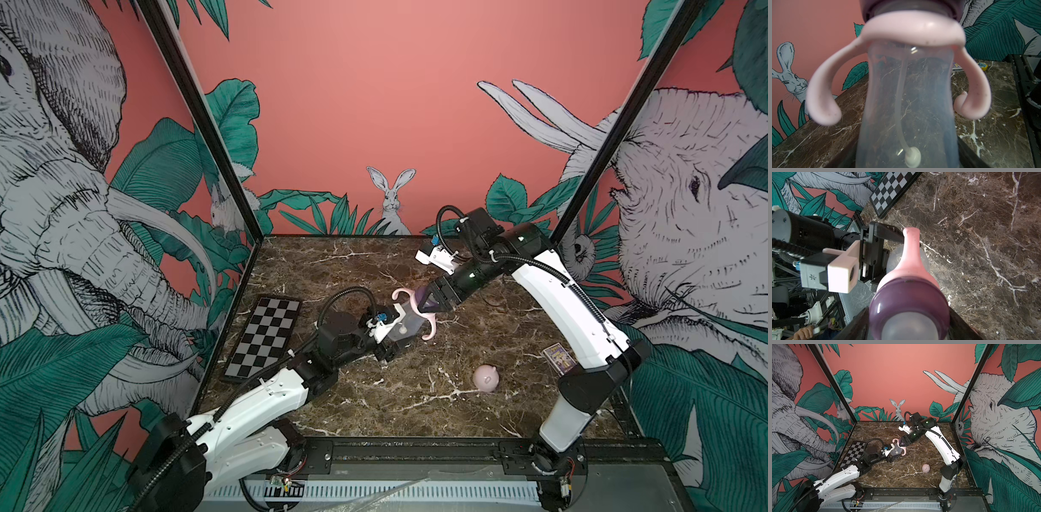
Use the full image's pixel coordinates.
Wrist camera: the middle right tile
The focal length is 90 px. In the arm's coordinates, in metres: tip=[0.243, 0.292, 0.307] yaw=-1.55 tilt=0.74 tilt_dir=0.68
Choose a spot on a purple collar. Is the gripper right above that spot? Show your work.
Purple collar: at (908, 299)
Spot straight below the gripper: (905, 312)
Offset right in the picture ≈ 0.018 m
Offset up in the picture ≈ 0.022 m
Picture right, in the arm's axes = (cos(yaw), sin(yaw)) = (cos(-1.55), sin(-1.55)) = (0.021, -1.000)
Picture up, in the arm's axes = (-sin(yaw), cos(yaw)) = (1.000, 0.021)
Move = offset right × picture right + offset up × picture up = 0.018 × (0.021, -1.000) + 0.022 × (1.000, 0.021) = (0.022, -0.018) m
Goal = tip + move = (0.243, 0.292) + (0.022, -0.018) = (0.265, 0.274) m
Distance to move = √(0.022² + (-0.018)²) = 0.028 m
Lined up (within 0.02 m)? 0.028 ≥ 0.02, so no
